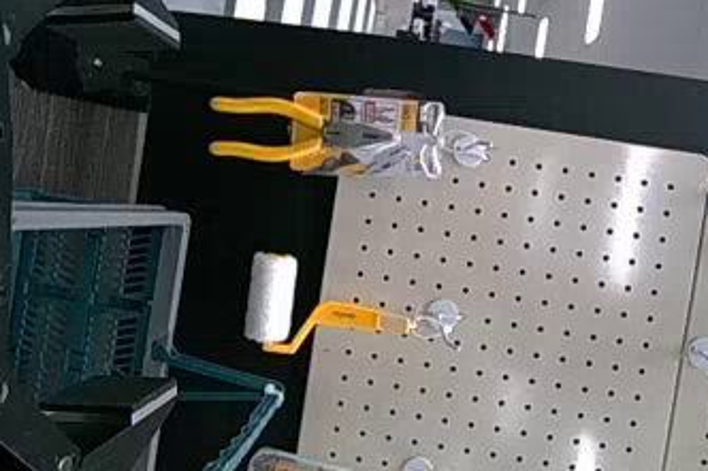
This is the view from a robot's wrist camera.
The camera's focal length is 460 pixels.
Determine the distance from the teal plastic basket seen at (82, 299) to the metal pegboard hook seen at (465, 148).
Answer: My estimate is 40.1 centimeters.
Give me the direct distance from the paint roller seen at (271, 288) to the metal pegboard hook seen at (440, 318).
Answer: Somewhere around 18.2 centimeters.
